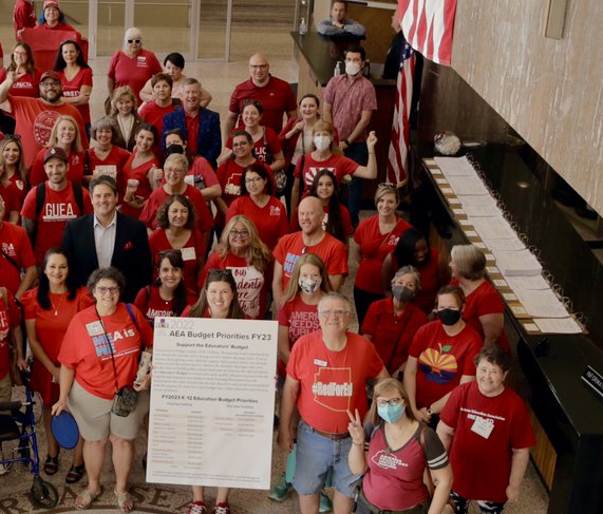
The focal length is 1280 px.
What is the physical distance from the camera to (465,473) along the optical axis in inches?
286

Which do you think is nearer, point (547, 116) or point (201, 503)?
point (547, 116)

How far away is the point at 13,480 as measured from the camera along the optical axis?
846 centimetres

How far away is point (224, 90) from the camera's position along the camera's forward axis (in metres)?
19.3

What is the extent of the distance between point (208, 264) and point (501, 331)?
1.91 meters

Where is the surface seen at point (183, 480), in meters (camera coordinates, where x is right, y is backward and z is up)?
(-0.72, -7.75, -1.37)

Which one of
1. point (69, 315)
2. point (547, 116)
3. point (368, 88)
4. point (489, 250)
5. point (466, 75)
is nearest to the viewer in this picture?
point (547, 116)

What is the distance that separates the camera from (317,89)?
1553cm

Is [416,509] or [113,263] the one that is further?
[113,263]

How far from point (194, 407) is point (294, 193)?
3445mm

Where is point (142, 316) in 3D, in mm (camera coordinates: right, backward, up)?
(-996, -7964, -368)

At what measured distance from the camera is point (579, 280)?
32.2 ft

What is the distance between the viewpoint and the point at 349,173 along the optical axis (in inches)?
404

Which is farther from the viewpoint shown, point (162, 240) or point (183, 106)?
point (183, 106)

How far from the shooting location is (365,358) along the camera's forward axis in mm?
7403

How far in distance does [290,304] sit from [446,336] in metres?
1.03

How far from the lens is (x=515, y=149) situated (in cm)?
1315

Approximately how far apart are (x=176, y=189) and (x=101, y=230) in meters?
0.69

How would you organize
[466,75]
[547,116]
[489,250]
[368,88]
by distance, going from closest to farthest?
[547,116], [466,75], [489,250], [368,88]

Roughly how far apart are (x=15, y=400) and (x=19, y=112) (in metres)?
3.23

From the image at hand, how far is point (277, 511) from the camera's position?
329 inches

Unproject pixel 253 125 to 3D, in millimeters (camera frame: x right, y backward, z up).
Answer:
(-392, -10564, 1070)

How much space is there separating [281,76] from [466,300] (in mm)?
12552
